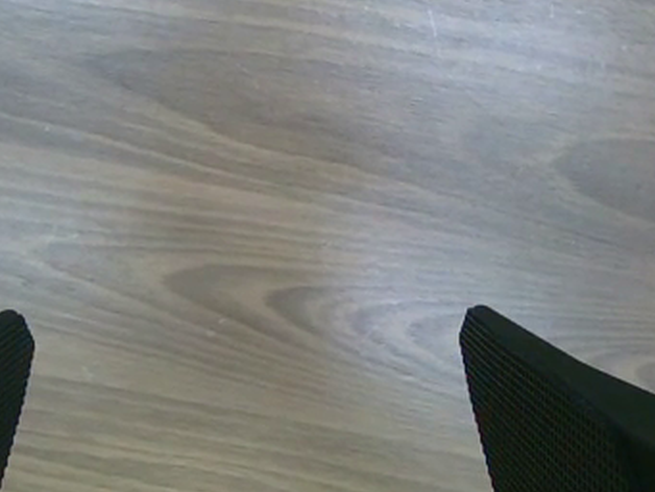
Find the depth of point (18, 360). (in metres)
Approximately 0.141 m
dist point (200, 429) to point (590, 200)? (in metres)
Approximately 0.157 m
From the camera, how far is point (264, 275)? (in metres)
Approximately 0.259 m
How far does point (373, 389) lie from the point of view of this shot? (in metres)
Approximately 0.273 m
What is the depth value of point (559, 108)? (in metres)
Approximately 0.256 m
